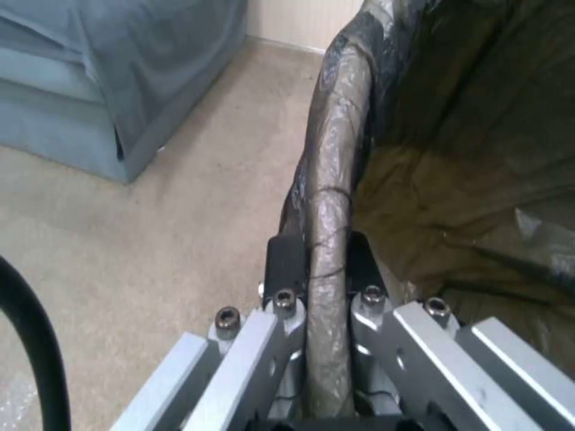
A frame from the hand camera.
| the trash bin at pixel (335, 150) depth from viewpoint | 4 in. |
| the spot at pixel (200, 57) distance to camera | 31 in. |
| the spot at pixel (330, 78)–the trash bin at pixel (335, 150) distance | 1 in. |
